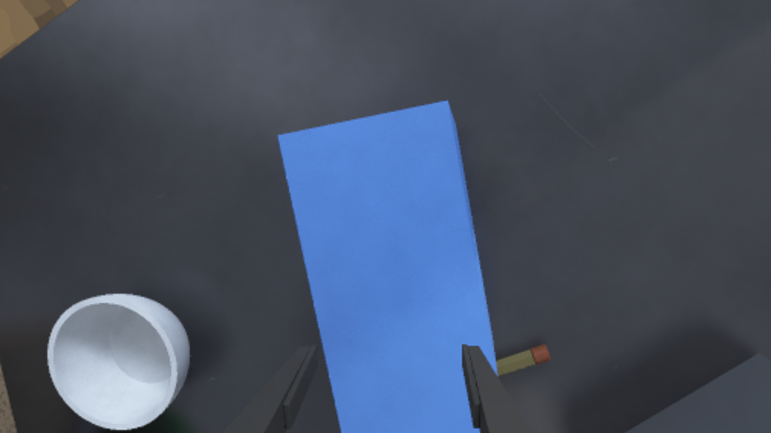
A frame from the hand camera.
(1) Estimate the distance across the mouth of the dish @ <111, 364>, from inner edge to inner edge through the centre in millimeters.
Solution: 83
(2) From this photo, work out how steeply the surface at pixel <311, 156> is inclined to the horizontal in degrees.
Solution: 0
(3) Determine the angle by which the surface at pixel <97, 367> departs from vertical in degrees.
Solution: 27
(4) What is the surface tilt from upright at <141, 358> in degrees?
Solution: 90
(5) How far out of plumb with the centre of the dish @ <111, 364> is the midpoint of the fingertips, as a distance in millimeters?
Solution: 216
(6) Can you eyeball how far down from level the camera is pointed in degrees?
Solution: 79
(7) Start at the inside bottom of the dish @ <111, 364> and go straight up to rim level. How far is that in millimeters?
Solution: 35
